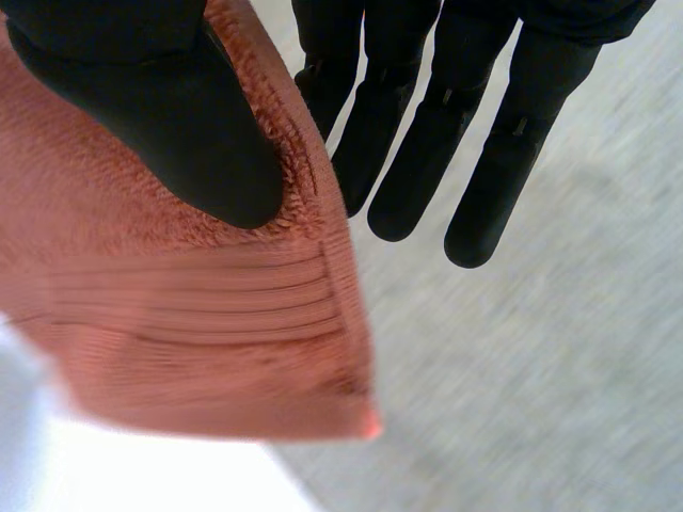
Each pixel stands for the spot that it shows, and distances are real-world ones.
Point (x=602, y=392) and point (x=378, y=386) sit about 27 centimetres from each other.
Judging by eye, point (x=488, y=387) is 53 centimetres from the camera.
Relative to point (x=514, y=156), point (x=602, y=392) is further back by 38 centimetres.
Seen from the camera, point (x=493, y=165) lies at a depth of 12 centimetres.
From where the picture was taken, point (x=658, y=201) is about 50 centimetres away.
